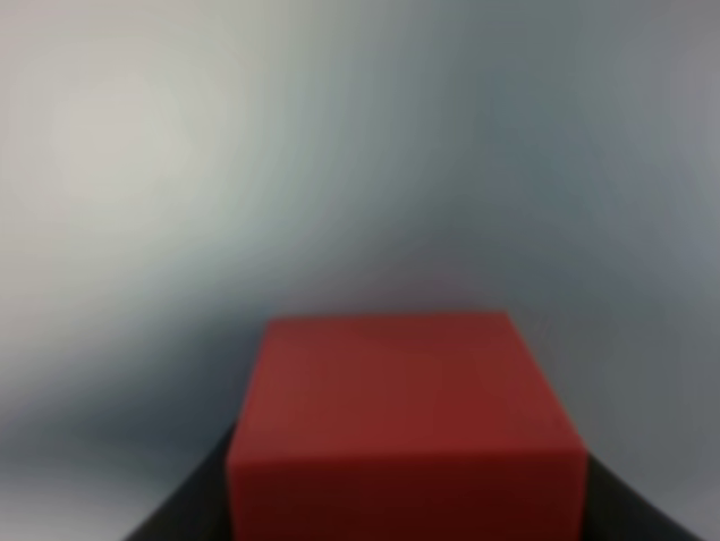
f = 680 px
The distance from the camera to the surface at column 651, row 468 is 11.0cm.
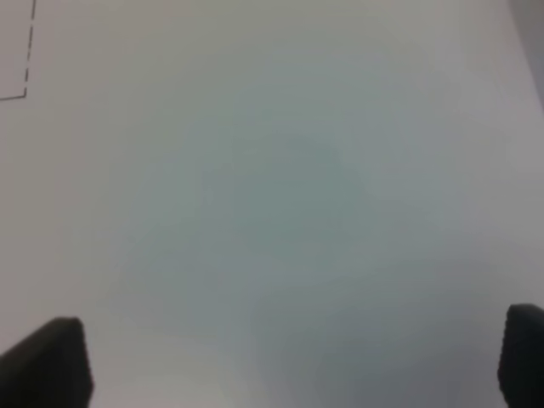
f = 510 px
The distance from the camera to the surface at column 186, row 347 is 39.9cm.
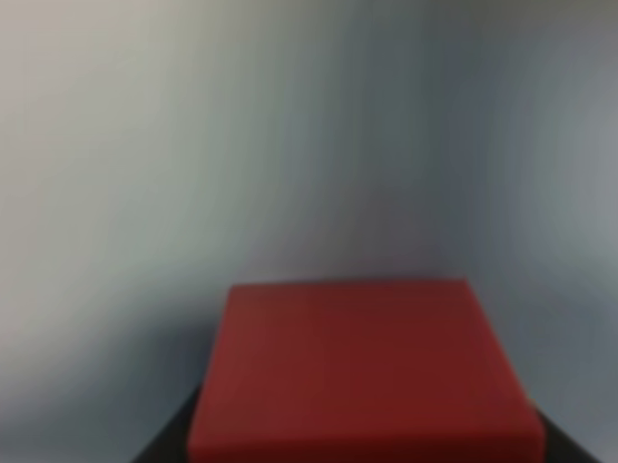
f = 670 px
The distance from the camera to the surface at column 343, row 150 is 11.1cm.
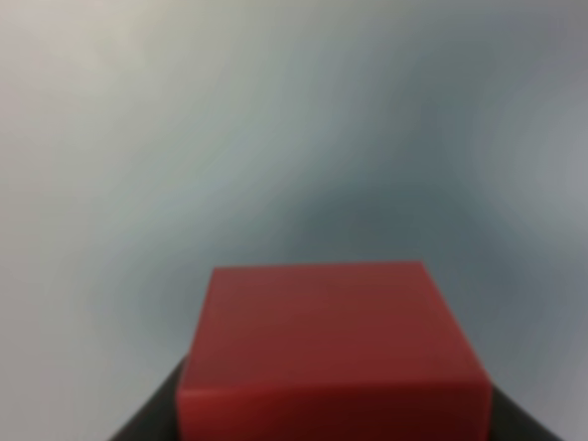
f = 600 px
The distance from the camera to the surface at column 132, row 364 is 20.0cm.
